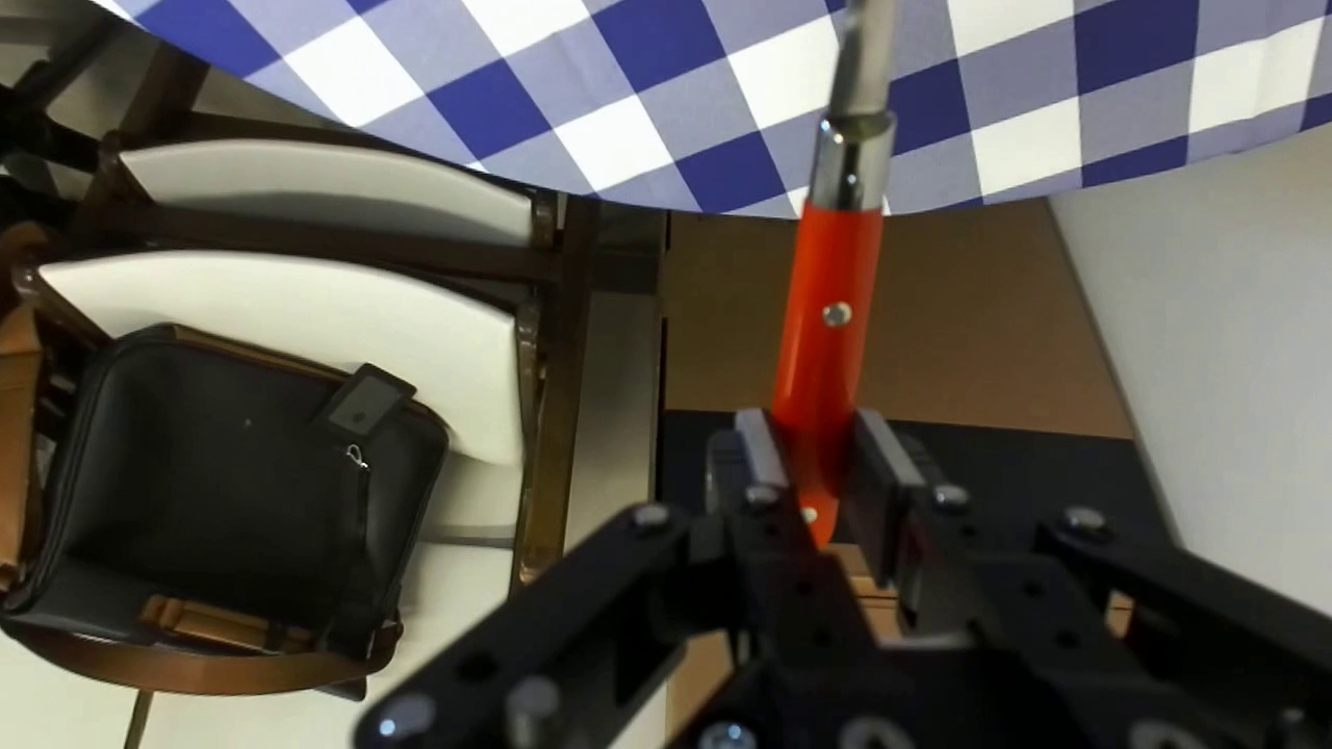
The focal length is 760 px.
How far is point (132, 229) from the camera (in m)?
0.80
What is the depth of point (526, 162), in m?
0.38
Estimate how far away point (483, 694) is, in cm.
8.5
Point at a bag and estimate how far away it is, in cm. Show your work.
Location: (205, 549)
Edges: (182, 691), (229, 341)
Size in pixels = sqrt((229 - 182)^2 + (691 - 341)^2) = 353 px
Real size ≈ 34.0 cm
Depth = focal length * real size / size in pixels = 760 * 34.0 / 353 = 73.2 cm
